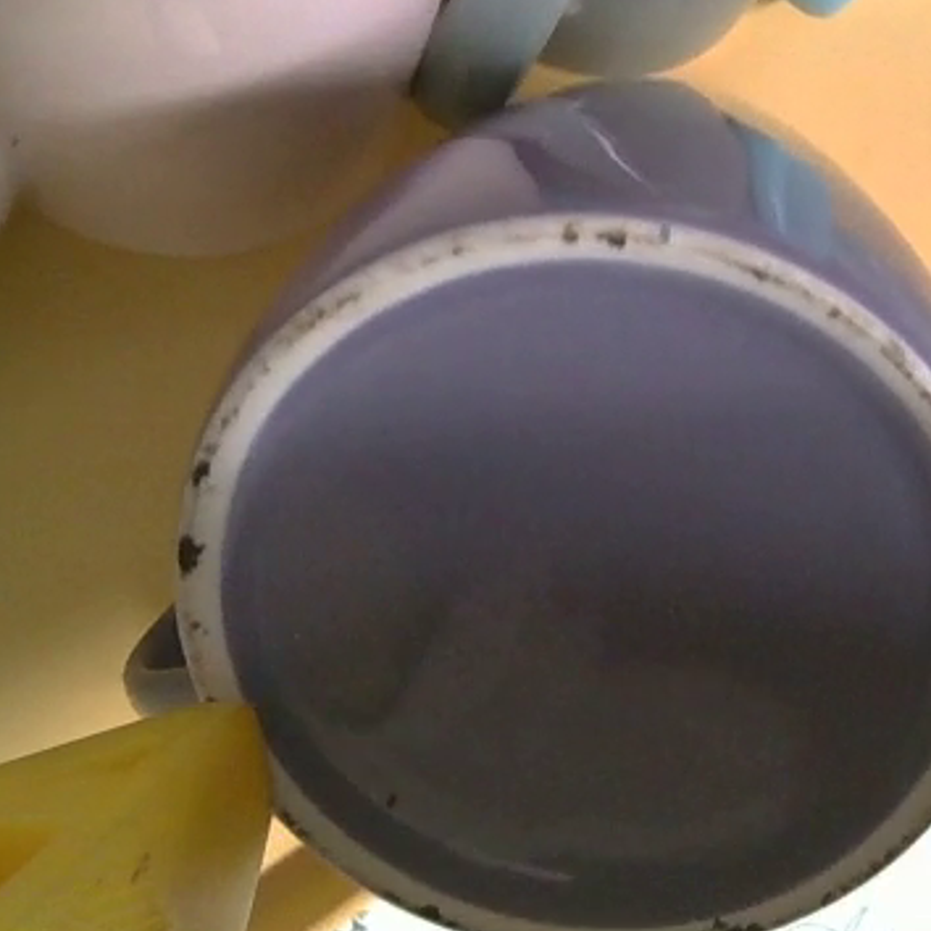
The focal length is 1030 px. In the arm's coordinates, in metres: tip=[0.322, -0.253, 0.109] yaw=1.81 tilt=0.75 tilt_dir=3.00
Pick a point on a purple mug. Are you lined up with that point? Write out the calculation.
Purple mug: at (603, 548)
Where the gripper would land if lowered vertically: (628, 747)
Error right in the picture ≈ -0.005 m
Error up in the picture ≈ 0.018 m
Picture right, in the arm's axes = (cos(yaw), sin(yaw)) = (cos(1.81), sin(1.81)) = (-0.237, 0.972)
Picture up, in the arm's axes = (-sin(yaw), cos(yaw)) = (-0.972, -0.237)
Move = error right × picture right + error up × picture up = -0.005 × (-0.237, 0.972) + 0.018 × (-0.972, -0.237) = (-0.016, -0.009) m
New position = tip + move = (0.322, -0.253) + (-0.016, -0.009) = (0.306, -0.262) m
Length of the move = √((-0.016)² + (-0.009)²) = 0.018 m
Lined up (within 0.02 m)? 0.018 < 0.02, so yes
